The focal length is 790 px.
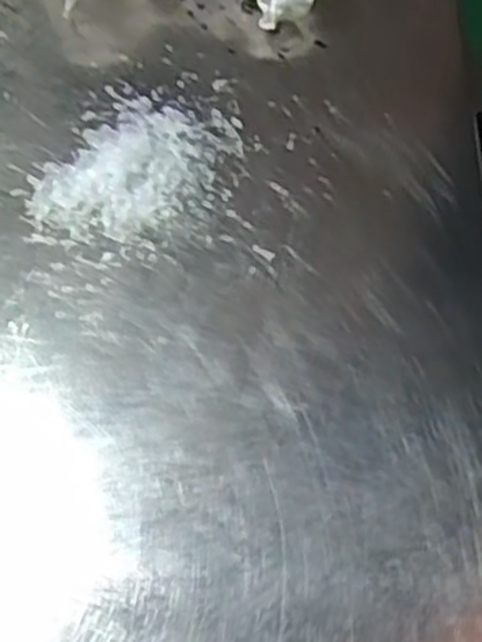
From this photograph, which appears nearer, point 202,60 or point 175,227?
point 175,227

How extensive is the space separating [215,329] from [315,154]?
0.08 meters

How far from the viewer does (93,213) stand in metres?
0.27

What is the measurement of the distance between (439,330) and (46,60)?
174mm

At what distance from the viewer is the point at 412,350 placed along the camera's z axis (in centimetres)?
25.1

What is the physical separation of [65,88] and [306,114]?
8.8 cm

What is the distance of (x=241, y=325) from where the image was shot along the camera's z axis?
0.25 meters

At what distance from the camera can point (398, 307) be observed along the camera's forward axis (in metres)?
0.26

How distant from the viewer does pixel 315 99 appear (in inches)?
11.92

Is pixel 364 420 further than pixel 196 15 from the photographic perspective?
No

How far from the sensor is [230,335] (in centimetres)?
24.7

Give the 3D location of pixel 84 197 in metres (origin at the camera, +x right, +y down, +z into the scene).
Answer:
(-0.052, -0.040, 0.269)

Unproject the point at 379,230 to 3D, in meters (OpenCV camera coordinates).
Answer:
(0.047, -0.030, 0.277)

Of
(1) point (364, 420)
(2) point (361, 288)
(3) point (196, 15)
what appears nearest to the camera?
(1) point (364, 420)

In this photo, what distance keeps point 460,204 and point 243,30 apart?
11.2 centimetres

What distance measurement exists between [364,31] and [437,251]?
111mm

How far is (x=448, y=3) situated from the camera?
348 millimetres

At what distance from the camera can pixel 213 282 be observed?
258 mm

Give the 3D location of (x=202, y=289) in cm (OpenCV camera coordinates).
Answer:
(-1.2, -0.9, 25.6)

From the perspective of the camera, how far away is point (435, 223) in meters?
0.28

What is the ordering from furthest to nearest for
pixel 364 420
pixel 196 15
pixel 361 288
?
pixel 196 15 → pixel 361 288 → pixel 364 420
